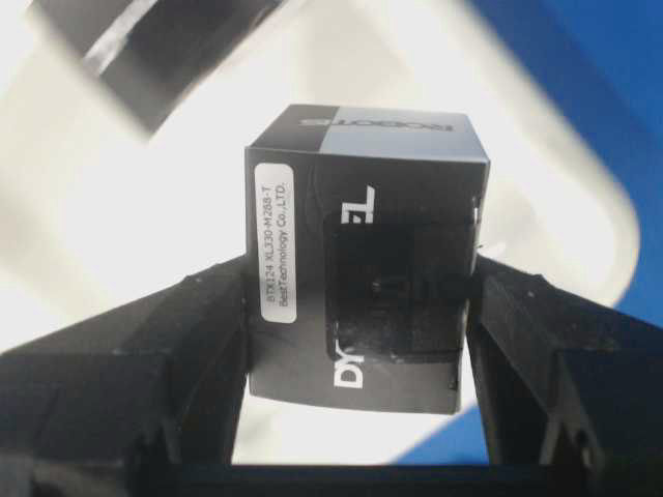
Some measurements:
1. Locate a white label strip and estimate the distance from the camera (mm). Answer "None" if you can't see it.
276,243, 131 mm
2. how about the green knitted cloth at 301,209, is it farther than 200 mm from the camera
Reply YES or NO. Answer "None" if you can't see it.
None
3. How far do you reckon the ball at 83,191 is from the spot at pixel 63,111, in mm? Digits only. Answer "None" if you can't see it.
None
